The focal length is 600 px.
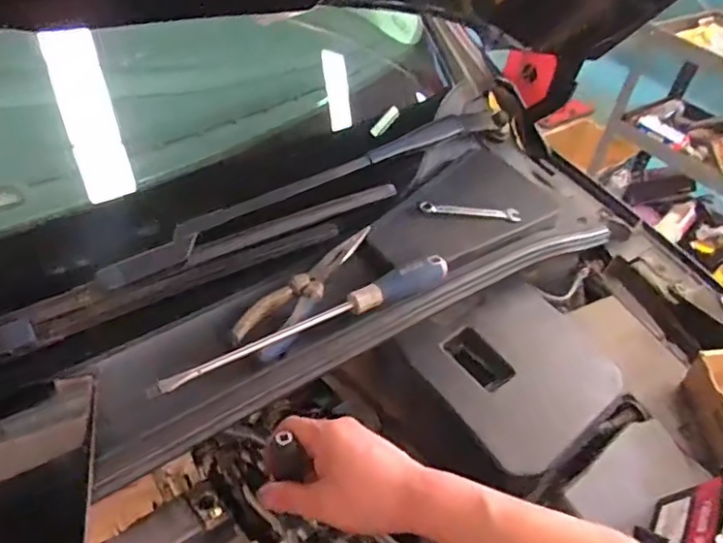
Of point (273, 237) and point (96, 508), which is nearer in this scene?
point (273, 237)

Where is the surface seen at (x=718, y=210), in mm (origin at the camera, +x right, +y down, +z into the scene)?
(1359, -230, 2274)

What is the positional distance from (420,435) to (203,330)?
31.2cm

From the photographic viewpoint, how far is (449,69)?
1002mm

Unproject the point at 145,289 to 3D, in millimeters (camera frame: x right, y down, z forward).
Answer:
(-192, 16, 531)

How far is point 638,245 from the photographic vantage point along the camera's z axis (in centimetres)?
90.2

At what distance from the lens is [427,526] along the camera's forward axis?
0.401 m

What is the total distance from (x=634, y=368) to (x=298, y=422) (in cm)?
52.1

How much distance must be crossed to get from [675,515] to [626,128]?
1.912 m

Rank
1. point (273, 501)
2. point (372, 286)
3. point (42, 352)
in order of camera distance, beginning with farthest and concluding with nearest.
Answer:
point (372, 286) > point (42, 352) > point (273, 501)

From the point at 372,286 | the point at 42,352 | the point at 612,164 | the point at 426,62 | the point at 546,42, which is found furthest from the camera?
the point at 612,164

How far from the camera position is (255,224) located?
60.7cm

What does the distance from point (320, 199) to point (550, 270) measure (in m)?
0.377

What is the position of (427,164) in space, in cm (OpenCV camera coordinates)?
(9.1, -14.7, 82.0)

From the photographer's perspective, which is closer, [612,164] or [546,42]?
[546,42]

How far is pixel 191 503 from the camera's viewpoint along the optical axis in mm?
630

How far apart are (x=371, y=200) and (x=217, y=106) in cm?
22.7

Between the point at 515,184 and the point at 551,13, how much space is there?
10.37 inches

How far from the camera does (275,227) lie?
61.8 cm

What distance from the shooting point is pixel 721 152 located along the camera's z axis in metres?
2.055

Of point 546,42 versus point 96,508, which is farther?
point 546,42

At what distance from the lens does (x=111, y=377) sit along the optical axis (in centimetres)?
51.3

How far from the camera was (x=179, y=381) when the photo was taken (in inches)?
19.15
